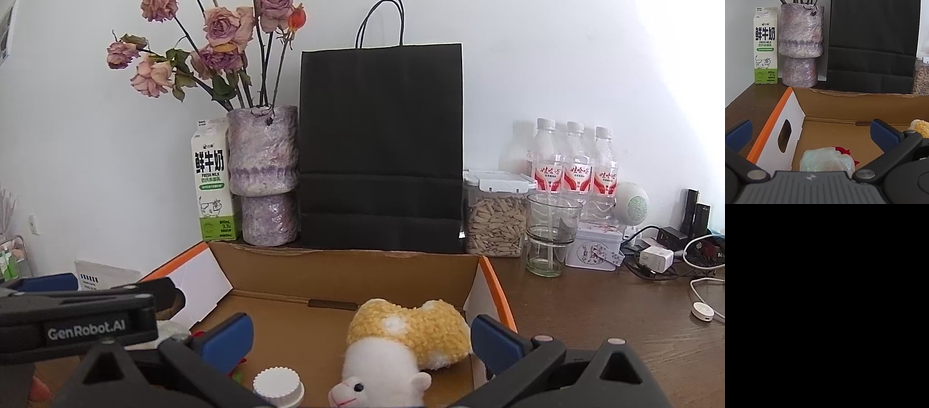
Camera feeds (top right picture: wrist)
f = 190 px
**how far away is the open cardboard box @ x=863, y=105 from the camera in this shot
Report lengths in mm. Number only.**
349

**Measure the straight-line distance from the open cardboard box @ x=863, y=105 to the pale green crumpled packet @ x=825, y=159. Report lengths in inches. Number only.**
7.9

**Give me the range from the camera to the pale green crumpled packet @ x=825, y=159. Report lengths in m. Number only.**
0.170

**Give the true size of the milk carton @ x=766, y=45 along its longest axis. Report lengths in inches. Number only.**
9.2

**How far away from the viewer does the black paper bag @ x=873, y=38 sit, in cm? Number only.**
47.9

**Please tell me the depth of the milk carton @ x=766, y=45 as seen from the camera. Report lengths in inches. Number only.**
21.0

